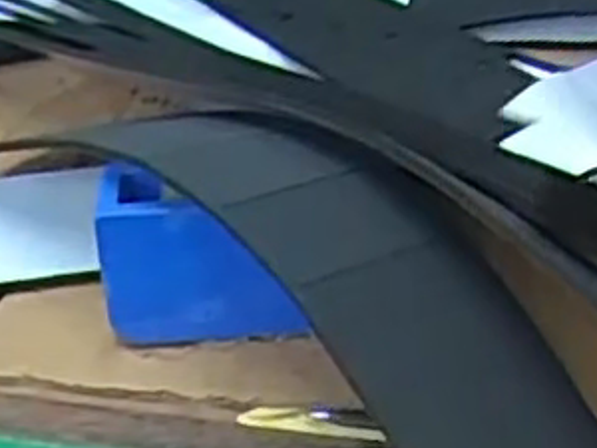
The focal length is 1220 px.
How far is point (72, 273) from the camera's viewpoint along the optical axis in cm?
61.9

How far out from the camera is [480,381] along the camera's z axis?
1.633 feet

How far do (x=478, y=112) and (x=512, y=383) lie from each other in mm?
211

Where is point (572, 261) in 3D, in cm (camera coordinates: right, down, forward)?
(12.5, 1.7, 54.9)

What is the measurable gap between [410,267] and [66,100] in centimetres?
33.7

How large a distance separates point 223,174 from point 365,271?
7.4cm

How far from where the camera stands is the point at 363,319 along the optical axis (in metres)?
0.484

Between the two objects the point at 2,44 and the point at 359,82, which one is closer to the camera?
the point at 359,82

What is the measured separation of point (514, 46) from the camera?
0.781 metres

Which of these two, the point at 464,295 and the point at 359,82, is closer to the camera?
the point at 464,295

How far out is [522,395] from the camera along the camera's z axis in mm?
502

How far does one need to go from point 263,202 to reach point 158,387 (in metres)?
0.115

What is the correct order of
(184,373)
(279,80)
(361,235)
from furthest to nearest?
(279,80)
(184,373)
(361,235)

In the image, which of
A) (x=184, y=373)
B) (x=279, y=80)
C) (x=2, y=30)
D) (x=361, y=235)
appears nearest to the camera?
(x=361, y=235)

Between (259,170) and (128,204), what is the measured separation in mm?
62

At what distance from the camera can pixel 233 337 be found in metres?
0.578

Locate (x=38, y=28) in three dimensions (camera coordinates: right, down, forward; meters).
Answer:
(-0.156, -0.117, 0.743)

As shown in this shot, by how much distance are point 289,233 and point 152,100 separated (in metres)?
0.290

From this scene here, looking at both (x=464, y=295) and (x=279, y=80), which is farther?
(x=279, y=80)

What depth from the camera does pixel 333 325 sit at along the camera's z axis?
47.7 cm

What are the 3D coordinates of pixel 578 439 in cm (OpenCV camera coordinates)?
(11.6, 8.9, 49.8)

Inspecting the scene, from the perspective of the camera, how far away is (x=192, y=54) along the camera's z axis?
0.760 metres

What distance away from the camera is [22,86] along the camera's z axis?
0.775m
